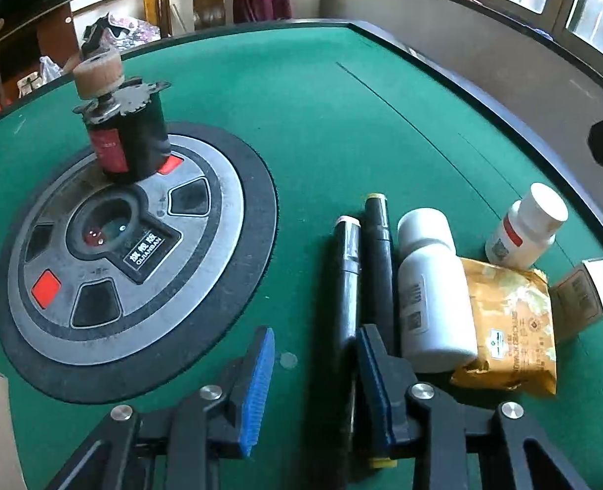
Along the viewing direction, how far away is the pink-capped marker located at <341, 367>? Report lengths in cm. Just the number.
11.4
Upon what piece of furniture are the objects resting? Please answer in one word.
Table
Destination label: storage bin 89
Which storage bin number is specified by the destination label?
The destination label specifies storage bin 89.
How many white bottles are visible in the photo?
Two white bottles.
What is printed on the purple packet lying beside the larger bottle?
The packet is golden yellow, not purple.
